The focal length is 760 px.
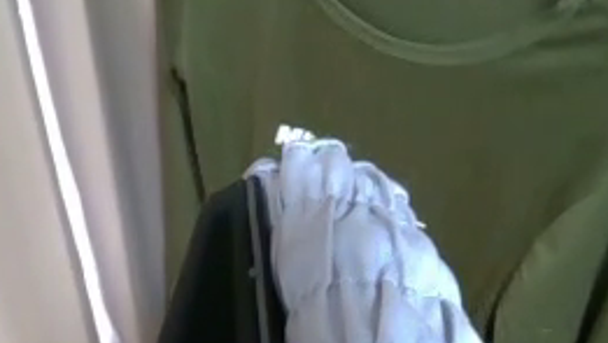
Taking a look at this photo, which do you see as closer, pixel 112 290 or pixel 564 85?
pixel 564 85

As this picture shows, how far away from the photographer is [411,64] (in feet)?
1.59

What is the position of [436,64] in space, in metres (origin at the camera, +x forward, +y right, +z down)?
(0.473, 0.077, -0.063)

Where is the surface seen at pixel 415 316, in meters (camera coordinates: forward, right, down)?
(0.091, 0.013, 0.017)

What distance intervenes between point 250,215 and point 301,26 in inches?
16.66

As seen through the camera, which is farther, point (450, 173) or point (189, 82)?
point (189, 82)

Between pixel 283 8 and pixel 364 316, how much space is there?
0.46 meters

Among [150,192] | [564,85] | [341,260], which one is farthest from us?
[150,192]

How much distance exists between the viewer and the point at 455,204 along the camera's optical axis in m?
0.51

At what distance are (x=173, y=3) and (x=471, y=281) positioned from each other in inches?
12.00

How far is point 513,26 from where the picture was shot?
43.5 centimetres

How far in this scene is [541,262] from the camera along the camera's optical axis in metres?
0.46

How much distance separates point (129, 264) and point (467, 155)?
39.8 centimetres

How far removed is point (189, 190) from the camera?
0.68 meters

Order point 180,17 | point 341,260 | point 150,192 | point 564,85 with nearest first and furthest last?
point 341,260 < point 564,85 < point 180,17 < point 150,192

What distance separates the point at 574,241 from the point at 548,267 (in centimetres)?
2.2

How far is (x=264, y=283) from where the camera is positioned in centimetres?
10.3

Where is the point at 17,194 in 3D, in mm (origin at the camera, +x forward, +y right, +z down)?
(688, -268, 21)

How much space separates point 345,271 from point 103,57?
0.55m

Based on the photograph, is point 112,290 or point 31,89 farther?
point 112,290

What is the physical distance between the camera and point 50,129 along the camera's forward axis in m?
0.64

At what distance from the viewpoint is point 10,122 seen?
2.094 ft

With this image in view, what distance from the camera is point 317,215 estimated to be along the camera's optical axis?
0.358 feet
